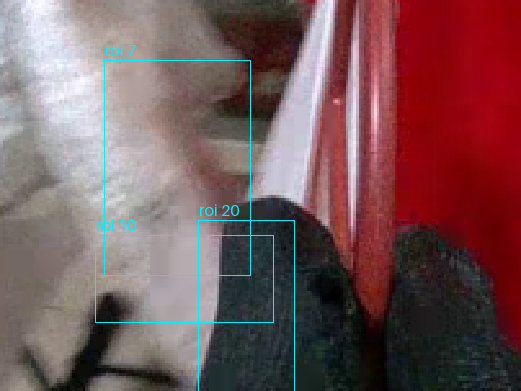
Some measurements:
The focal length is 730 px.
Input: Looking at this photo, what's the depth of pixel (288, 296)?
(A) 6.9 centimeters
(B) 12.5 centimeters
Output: A
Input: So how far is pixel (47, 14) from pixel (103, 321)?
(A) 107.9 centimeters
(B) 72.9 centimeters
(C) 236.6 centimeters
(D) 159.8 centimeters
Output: B
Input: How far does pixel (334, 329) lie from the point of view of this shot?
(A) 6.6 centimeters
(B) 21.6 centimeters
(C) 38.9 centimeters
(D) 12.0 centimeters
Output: A
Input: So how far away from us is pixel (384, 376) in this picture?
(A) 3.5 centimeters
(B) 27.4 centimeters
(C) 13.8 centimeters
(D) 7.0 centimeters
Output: D
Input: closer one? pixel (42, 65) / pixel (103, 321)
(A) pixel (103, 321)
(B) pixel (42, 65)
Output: B
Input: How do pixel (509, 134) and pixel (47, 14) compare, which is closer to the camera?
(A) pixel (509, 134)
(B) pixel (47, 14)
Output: B
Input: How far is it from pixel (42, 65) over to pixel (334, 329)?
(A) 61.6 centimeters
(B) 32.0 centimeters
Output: B
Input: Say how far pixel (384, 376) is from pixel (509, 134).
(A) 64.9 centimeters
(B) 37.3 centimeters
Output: B
